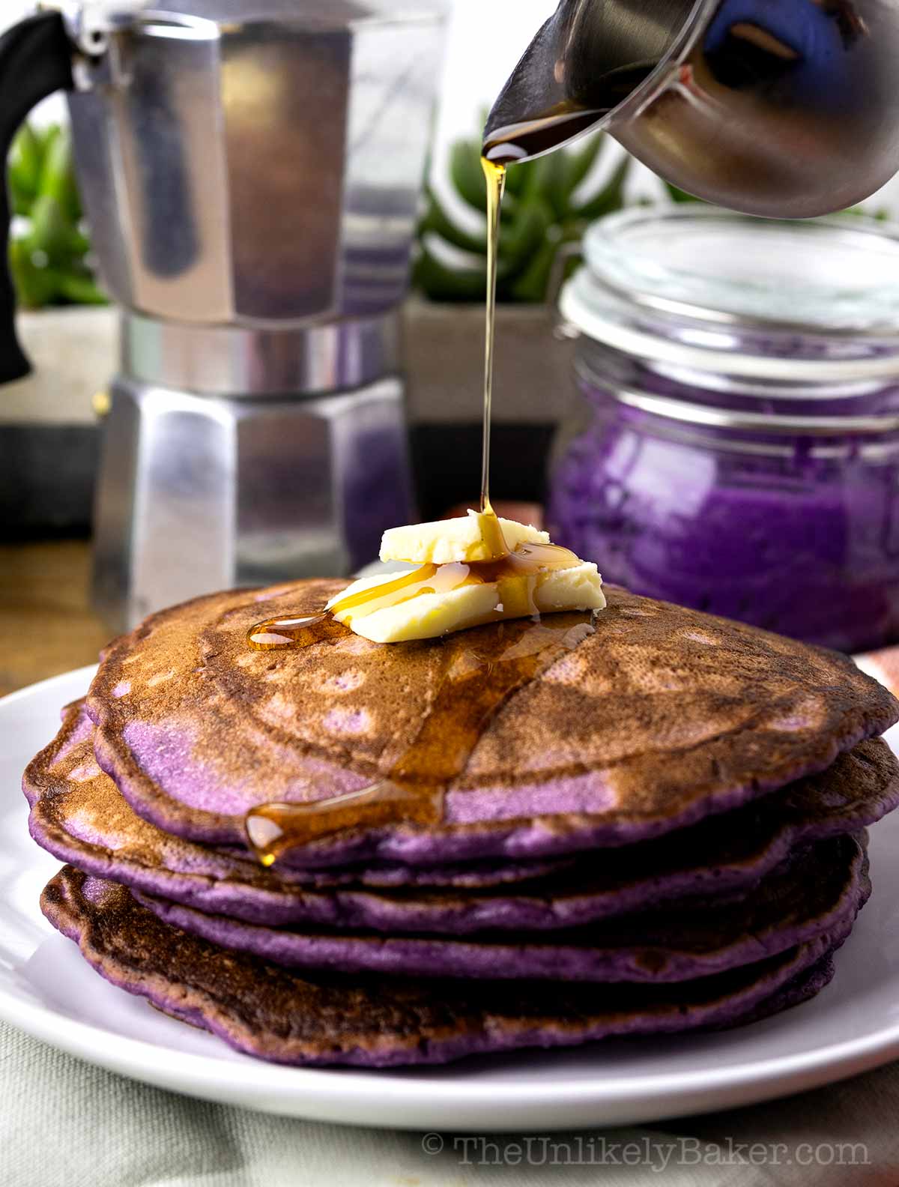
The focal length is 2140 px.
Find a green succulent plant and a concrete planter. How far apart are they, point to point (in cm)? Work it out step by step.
Green succulent plant: at (523, 223), depth ≈ 65.4 cm
Concrete planter: at (464, 365), depth ≈ 66.8 cm
Gap across the image ≈ 4.5 cm
Depth gap = 66.8 - 65.4 = 1.4 cm
Total distance = √(gap across the image² + depth gap²) = √(4.5² + 1.4²) = 4.7 cm
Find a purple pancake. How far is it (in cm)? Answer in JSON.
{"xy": [398, 1003], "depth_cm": 34.3}
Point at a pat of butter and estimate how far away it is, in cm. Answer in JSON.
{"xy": [458, 590], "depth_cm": 37.7}
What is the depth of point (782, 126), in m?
0.395
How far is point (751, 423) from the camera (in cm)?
52.8
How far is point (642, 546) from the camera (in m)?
0.547
